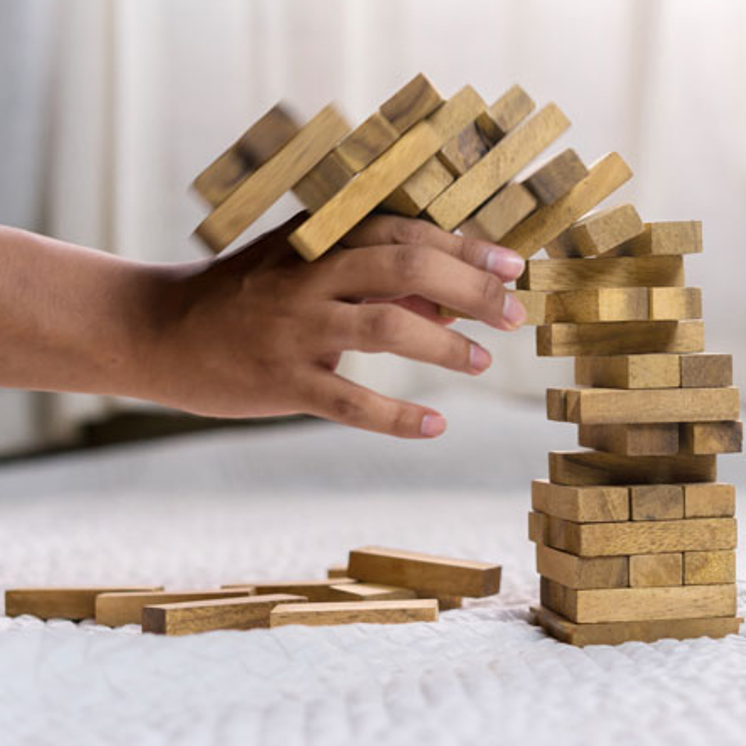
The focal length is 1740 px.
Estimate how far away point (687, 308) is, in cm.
78.0
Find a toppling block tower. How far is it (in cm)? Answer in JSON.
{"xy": [579, 308], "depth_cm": 78.5}
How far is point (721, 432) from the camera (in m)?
0.777
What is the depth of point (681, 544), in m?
0.771
